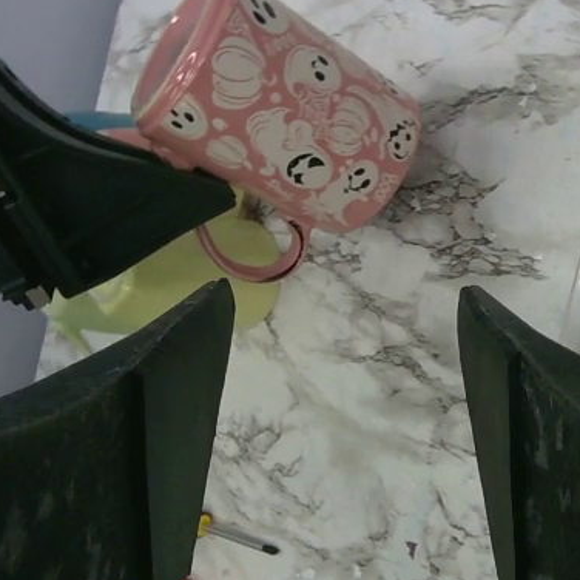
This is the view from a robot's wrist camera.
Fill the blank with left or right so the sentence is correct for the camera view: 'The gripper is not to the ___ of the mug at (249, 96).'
left
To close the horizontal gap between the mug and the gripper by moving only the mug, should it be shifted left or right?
right
